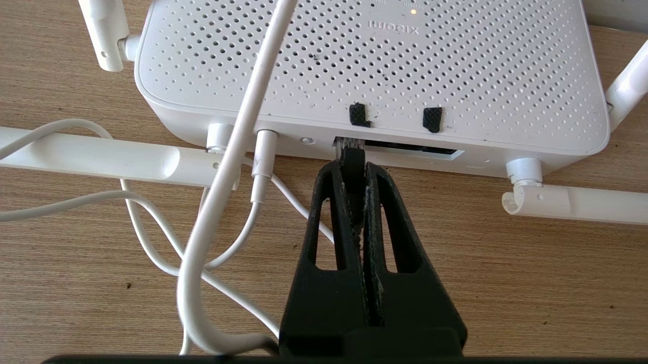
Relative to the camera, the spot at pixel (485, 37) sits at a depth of 0.147 meters.
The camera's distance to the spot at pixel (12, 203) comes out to 0.137 meters.
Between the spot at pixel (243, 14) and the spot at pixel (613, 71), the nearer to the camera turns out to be the spot at pixel (243, 14).
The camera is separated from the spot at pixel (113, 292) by 0.132 meters.
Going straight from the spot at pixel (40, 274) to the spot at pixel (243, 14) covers 0.134 meters.
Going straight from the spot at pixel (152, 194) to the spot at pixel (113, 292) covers 0.043 meters.
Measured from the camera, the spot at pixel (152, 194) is 0.145 meters away.
